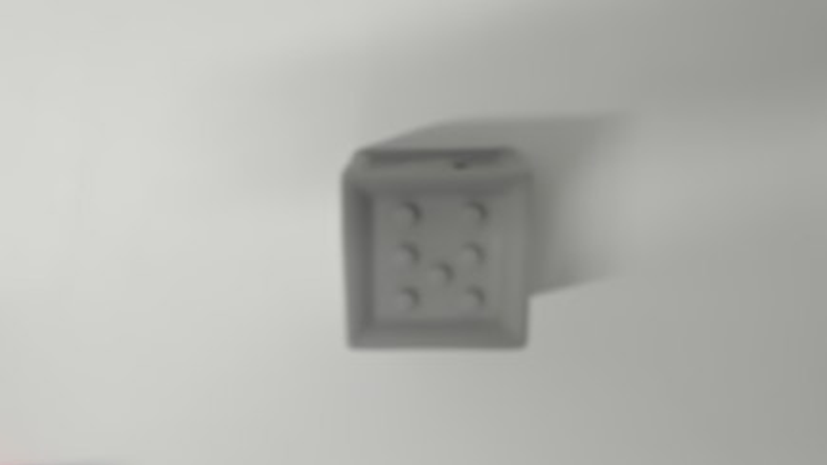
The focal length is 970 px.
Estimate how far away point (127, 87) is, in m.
0.321
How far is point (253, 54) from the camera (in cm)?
31.8
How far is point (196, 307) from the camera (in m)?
0.342
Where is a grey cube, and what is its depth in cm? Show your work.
Position in the image: (435, 217)
Opposite edges: (345, 248), (527, 248)
Size in the image = 527 - 345 = 182 px
Physical size ~ 5.3 cm
Distance from the camera = focal length * physical size / size in the image = 970 * 5.3 / 182 = 28.2 cm
